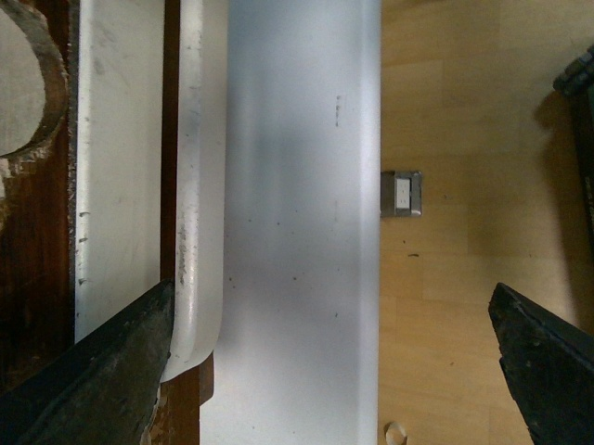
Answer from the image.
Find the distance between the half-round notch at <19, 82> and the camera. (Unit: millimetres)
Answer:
about 95 mm
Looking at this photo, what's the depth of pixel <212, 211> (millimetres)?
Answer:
about 108 mm
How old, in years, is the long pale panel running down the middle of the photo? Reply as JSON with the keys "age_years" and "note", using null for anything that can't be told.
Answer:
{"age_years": null, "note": "The panel's age can't be told from the photo."}
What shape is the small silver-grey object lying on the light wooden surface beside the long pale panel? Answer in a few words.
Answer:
Roughly rectangular
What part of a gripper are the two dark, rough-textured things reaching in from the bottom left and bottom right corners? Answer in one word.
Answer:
Fingers
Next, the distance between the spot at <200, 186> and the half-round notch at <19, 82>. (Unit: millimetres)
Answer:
about 53 mm
